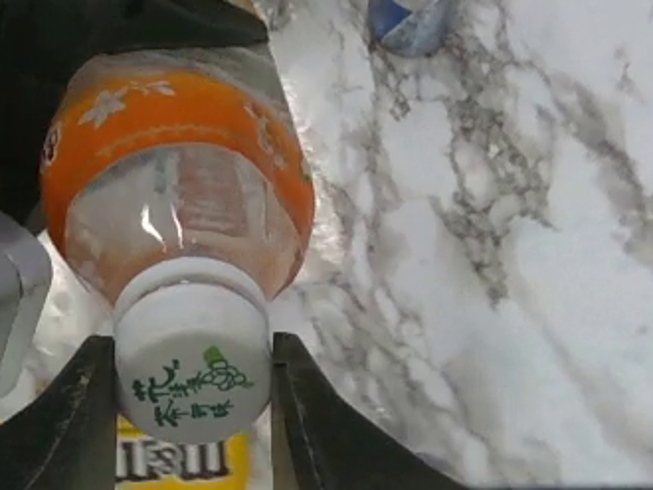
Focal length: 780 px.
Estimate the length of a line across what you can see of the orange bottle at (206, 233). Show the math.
Real span ≈ 6.0 cm
Edges: (77, 274), (313, 201)
Apparent span = √((313 − 77)² + (274 − 201)²) = 247 px
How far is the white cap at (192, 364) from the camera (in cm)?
14.3
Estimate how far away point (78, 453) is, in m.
0.093
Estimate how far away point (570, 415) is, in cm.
43.1
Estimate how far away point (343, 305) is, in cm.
44.7
